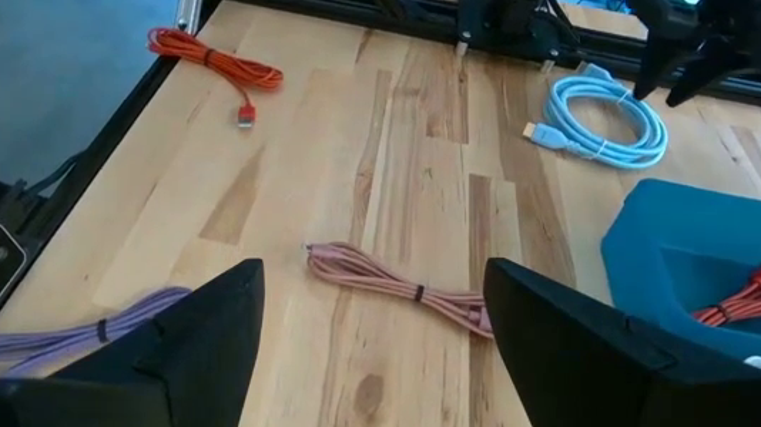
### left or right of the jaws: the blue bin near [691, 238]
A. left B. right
B

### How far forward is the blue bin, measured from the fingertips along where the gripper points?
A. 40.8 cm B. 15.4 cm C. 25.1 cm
C

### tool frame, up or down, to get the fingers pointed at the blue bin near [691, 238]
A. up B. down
B

